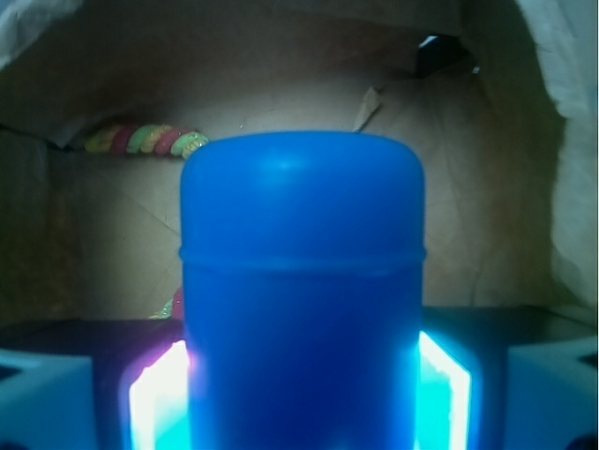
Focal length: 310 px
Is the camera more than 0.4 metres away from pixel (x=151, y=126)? no
